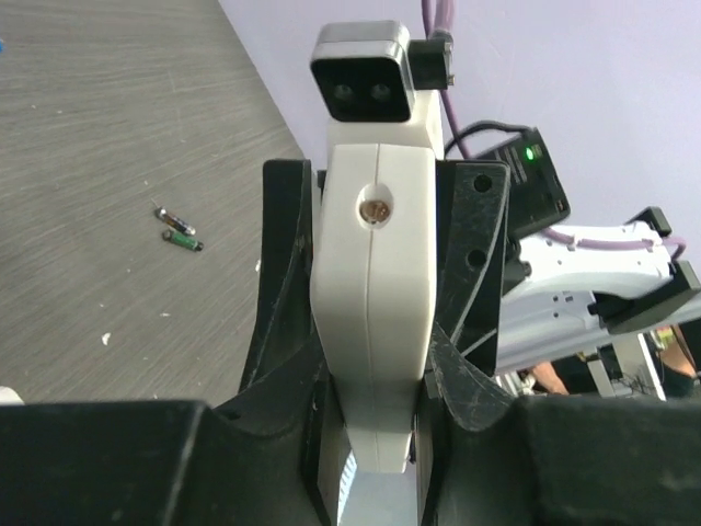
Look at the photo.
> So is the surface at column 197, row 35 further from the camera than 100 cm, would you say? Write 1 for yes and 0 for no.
0
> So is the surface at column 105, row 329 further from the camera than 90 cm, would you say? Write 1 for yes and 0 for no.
0
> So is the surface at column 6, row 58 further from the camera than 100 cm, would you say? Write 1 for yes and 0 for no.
0
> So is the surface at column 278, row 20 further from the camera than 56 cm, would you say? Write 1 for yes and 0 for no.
1
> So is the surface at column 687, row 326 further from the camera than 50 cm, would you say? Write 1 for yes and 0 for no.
1
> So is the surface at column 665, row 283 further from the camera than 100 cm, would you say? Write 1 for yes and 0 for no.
0
